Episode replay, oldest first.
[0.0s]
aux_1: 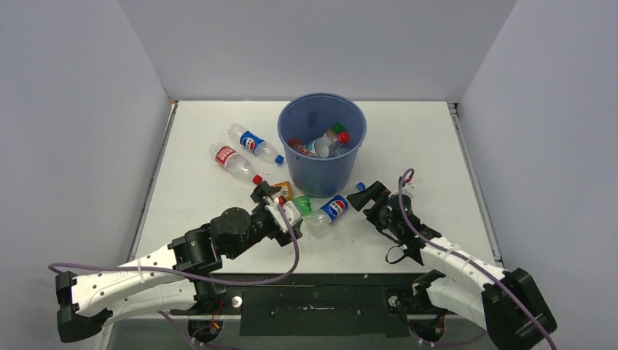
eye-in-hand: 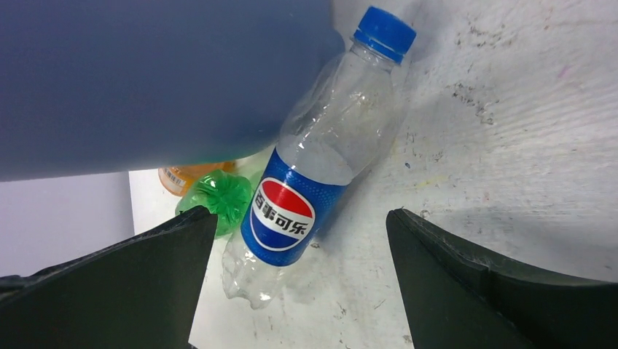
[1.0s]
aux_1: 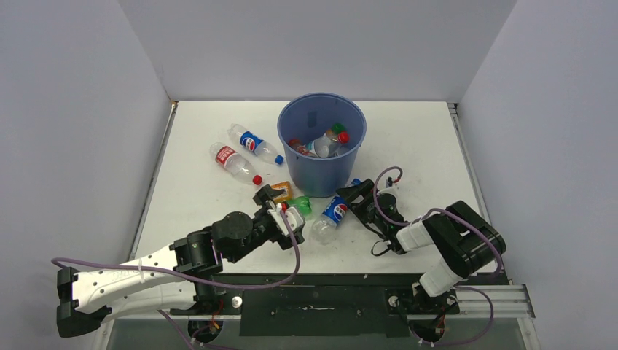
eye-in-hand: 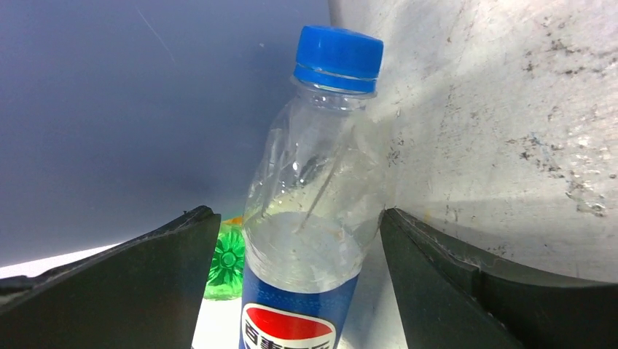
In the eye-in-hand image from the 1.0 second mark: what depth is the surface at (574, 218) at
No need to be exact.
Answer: 9 centimetres
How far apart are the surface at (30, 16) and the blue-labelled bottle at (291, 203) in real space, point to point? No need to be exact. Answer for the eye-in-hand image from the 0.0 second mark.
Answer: 14 centimetres
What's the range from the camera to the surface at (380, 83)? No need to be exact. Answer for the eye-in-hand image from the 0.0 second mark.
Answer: 19 centimetres
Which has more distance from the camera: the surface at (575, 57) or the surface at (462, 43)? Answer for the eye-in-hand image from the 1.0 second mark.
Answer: The surface at (462, 43)
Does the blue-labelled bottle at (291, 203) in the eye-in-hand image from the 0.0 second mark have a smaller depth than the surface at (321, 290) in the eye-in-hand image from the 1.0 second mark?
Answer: No
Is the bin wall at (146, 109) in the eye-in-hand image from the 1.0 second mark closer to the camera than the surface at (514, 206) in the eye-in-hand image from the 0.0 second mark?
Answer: Yes
